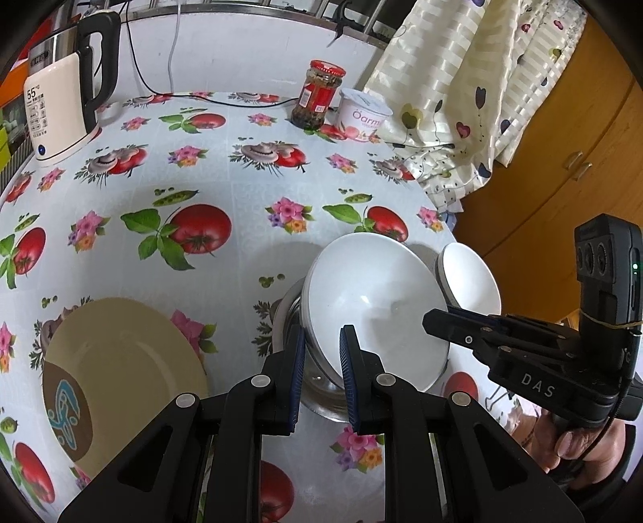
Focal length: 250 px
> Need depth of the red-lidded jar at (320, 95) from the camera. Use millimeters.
355 mm
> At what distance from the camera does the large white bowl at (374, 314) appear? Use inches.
7.3 in
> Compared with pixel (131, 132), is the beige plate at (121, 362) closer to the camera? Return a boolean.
True
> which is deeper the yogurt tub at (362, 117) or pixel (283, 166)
The yogurt tub at (362, 117)
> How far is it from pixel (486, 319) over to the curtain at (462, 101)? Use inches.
26.9 in
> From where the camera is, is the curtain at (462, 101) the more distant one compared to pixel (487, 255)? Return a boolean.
False
